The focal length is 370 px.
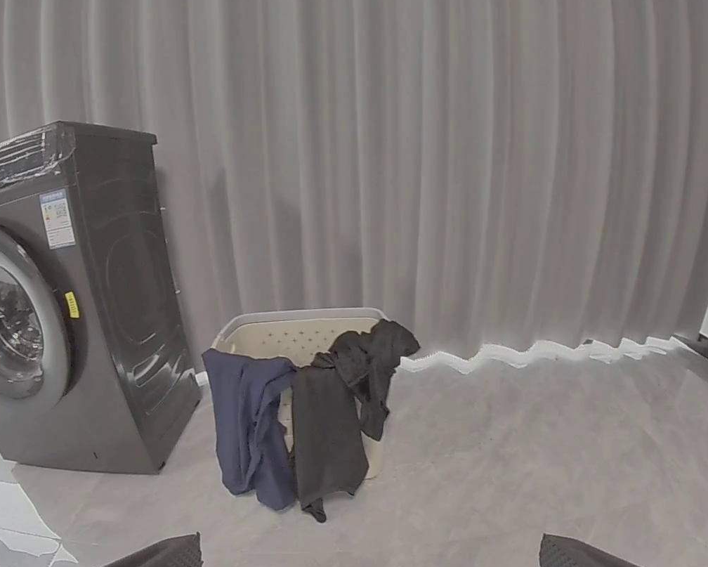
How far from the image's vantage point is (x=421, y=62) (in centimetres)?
106.4

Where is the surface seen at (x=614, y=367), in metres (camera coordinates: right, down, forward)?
(1.052, 0.298, 1.258)

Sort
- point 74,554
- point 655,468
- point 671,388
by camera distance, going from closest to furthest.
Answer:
point 74,554
point 655,468
point 671,388

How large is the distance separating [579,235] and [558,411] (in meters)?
0.659

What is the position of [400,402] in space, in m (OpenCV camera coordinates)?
(0.145, 0.369, 1.106)

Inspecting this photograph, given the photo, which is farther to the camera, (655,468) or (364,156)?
(364,156)

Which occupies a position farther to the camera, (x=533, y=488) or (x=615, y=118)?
(x=615, y=118)

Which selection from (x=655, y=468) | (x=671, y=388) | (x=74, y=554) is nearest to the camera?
(x=74, y=554)

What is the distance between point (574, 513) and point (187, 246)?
1.352m

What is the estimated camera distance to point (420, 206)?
46.73 inches

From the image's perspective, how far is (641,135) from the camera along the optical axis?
113.2cm

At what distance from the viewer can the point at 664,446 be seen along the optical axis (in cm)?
79.1

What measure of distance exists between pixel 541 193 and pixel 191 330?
1.310 meters

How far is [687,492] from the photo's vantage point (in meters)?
0.619

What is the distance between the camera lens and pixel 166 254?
1.016 m

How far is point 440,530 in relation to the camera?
0.635 meters

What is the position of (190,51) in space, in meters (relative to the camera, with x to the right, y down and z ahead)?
(-0.513, -0.761, 1.052)

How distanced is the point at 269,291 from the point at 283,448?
27.94 inches

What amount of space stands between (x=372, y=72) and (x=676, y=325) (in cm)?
169.0

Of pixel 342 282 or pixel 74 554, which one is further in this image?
pixel 342 282

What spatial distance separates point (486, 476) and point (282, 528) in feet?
1.630

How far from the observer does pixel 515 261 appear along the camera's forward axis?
128.1 centimetres

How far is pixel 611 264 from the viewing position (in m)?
1.281
